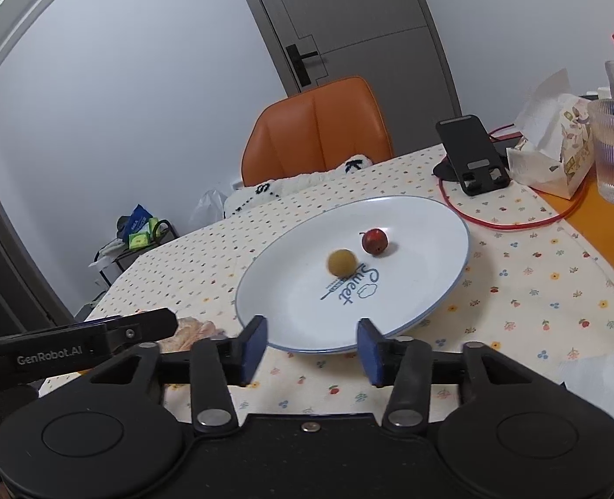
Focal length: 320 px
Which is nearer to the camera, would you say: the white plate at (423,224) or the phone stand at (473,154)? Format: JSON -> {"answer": "white plate"}
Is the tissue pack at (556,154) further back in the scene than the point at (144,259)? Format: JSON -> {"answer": false}
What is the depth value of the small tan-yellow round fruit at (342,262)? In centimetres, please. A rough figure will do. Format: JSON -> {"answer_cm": 29}
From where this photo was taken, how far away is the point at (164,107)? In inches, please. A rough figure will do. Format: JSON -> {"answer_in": 64}
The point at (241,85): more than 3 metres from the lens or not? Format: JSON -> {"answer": false}
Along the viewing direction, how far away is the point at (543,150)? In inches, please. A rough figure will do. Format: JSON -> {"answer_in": 10}
